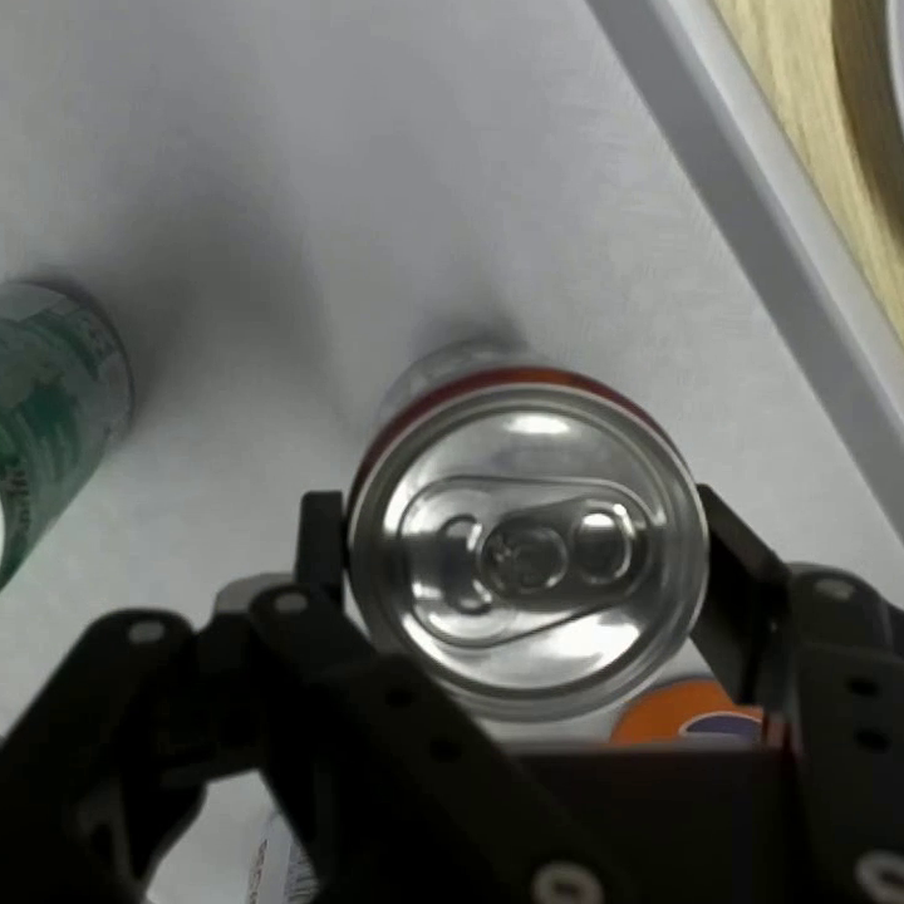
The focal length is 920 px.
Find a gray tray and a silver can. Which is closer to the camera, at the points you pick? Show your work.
Gray tray: at (333, 183), depth ≈ 24.3 cm
Silver can: at (527, 531), depth ≈ 14.6 cm
Depths: 14.6 < 24.3
Answer: silver can
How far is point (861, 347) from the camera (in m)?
0.236
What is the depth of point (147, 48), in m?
0.236
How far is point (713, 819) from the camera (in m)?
0.084
